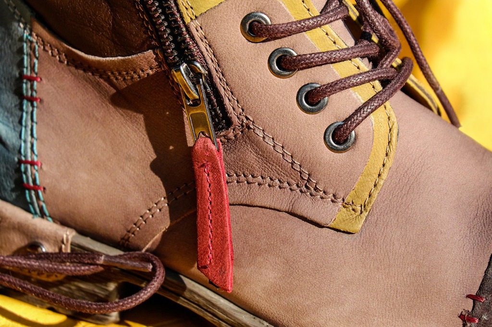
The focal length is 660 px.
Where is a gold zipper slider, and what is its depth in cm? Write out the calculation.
Position in the image: (195, 99)
Endpoints: (185, 62), (217, 148)
Apparent size = sqrt((217 - 185)^2 + (148 - 62)^2) = 92 px
Actual size ≈ 2.6 cm
Depth = focal length * actual size / apparent size = 660 * 2.6 / 92 = 18.7 cm
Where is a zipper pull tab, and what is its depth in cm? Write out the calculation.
Position in the image: (208, 182)
Endpoints: (190, 64), (226, 290)
Apparent size = sqrt((226 - 190)^2 + (290 - 64)^2) = 229 px
Actual size ≈ 6.8 cm
Depth = focal length * actual size / apparent size = 660 * 6.8 / 229 = 19.6 cm
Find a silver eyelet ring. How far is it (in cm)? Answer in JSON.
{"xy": [334, 144], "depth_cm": 20.0}
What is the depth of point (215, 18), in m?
0.192
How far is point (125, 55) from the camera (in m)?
0.199
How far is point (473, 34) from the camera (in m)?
0.282
